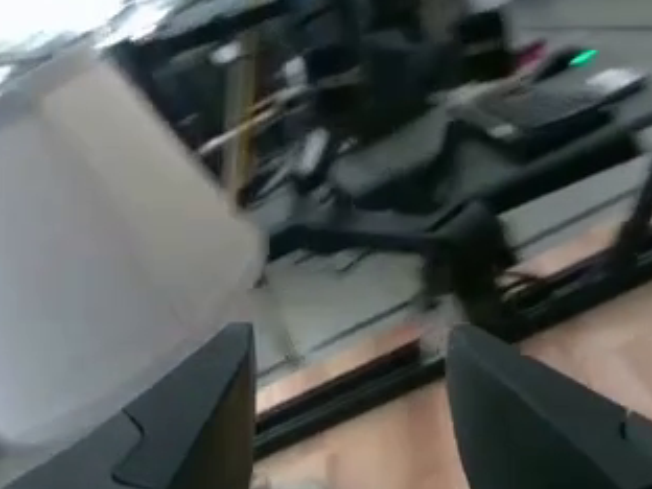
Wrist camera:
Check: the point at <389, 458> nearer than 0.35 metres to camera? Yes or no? No.
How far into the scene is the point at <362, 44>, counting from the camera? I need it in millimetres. 579 millimetres.
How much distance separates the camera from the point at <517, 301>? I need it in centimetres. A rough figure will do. 71 centimetres.
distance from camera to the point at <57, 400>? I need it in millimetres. 434 millimetres.
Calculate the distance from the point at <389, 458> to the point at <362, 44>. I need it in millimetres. 381 millimetres.
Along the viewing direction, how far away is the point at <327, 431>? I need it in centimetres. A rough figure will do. 74 centimetres.
